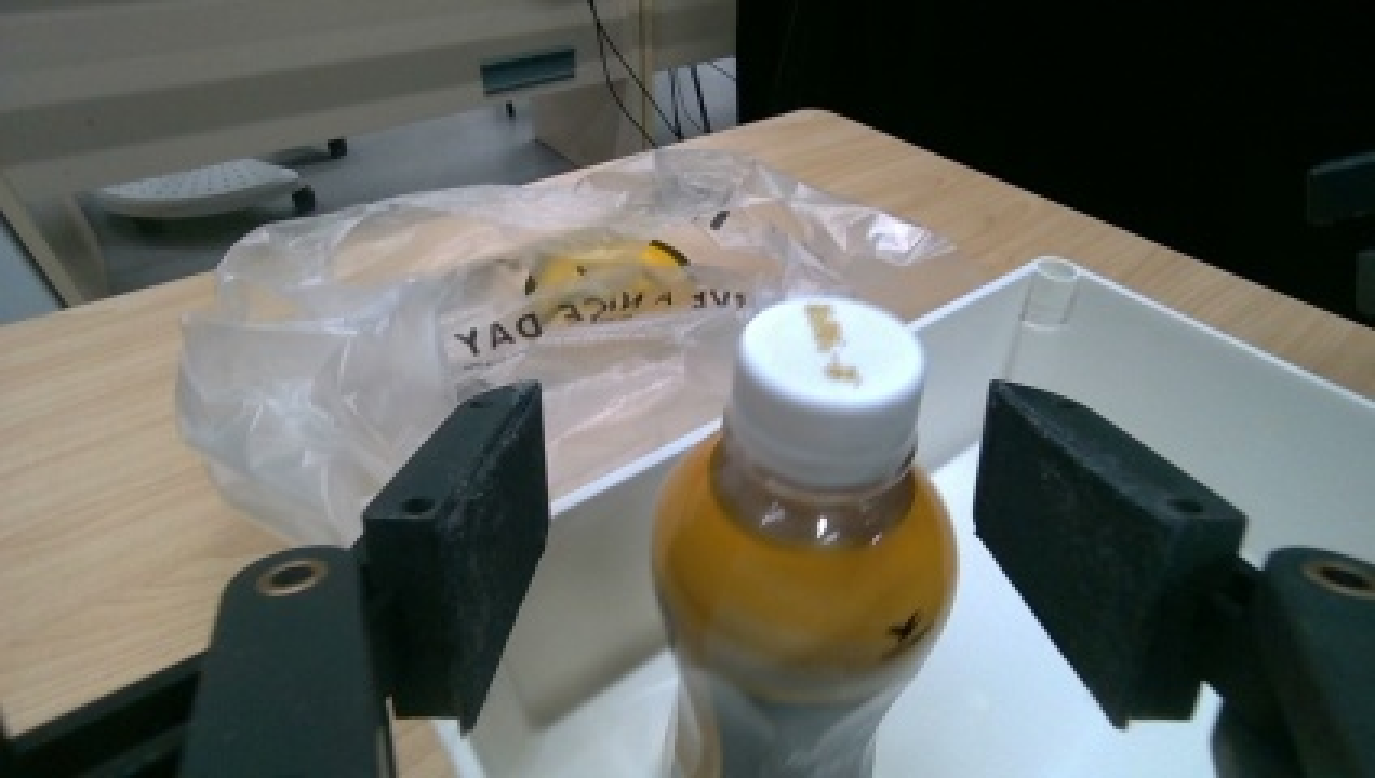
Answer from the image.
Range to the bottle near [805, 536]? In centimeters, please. 11.4 cm, roughly.
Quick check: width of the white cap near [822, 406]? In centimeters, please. Close to 2.7 cm.
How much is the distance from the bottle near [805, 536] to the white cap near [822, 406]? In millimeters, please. About 25 mm apart.
